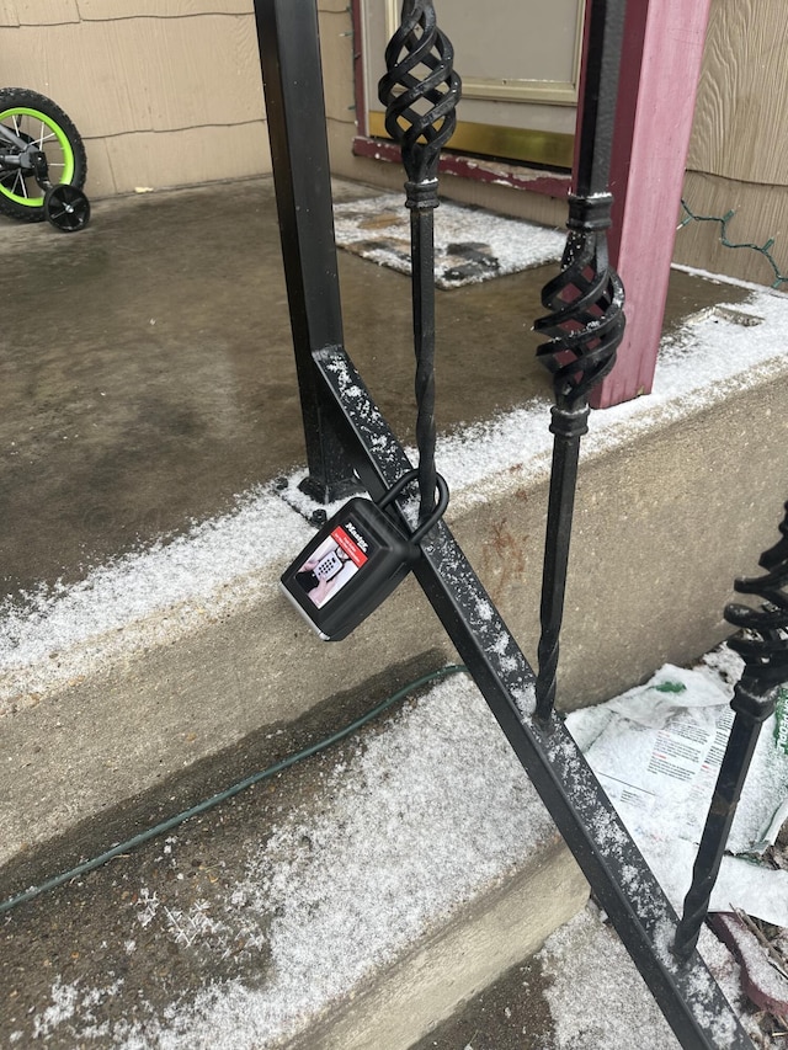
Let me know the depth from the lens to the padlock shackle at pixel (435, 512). Roughly 87.7cm.
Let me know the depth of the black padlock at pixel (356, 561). Roughly 90.0cm.
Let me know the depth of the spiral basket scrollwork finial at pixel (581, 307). Roughly 68.7cm.
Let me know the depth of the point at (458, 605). Roughly 90.5cm.
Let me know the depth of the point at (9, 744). Roughly 86.6cm.
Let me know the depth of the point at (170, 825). Roughly 97.8cm.
